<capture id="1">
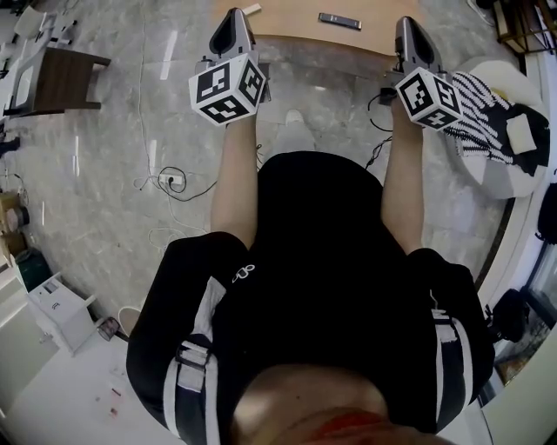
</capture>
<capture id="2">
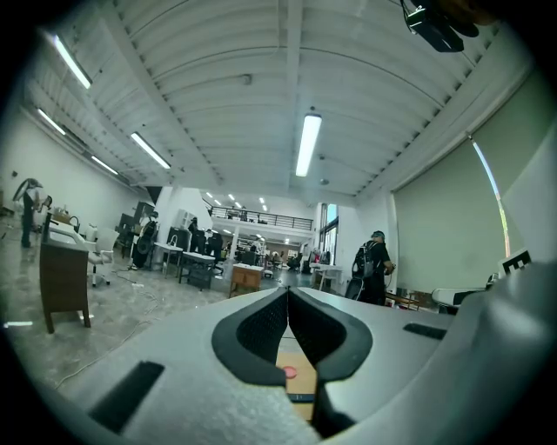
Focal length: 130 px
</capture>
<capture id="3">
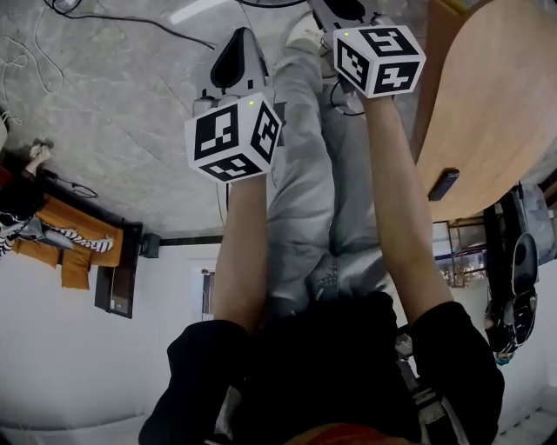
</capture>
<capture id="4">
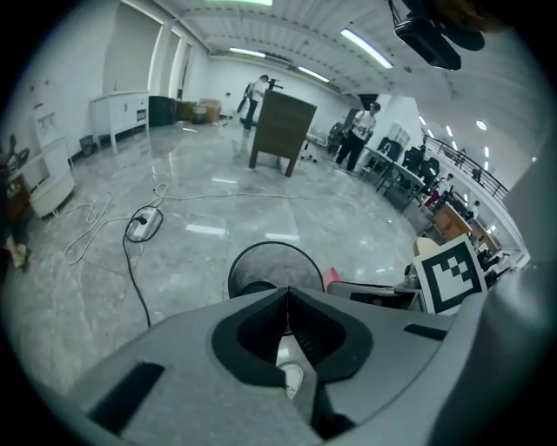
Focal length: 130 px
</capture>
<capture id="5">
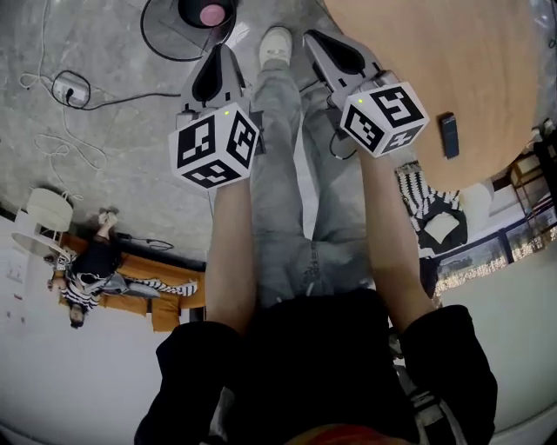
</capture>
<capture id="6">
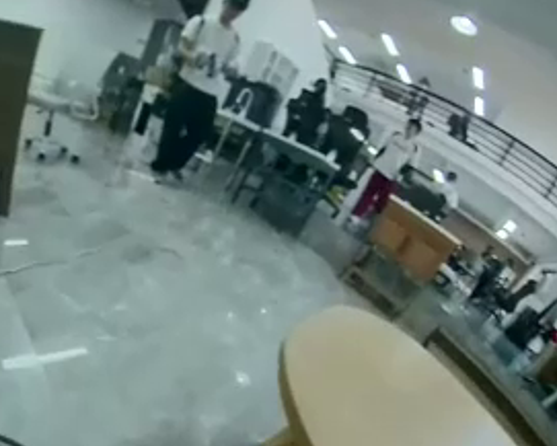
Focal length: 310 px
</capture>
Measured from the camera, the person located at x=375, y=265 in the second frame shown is 1.52 m away.
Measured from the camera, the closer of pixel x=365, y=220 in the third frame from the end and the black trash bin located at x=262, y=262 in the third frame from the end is the black trash bin located at x=262, y=262 in the third frame from the end.
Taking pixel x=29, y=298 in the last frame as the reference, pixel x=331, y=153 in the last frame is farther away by 3.06 m.
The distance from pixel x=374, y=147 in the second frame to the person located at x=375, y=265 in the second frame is 1.81 m.
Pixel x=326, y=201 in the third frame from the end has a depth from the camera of 1.29 m.
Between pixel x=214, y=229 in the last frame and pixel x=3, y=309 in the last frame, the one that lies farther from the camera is pixel x=214, y=229 in the last frame.
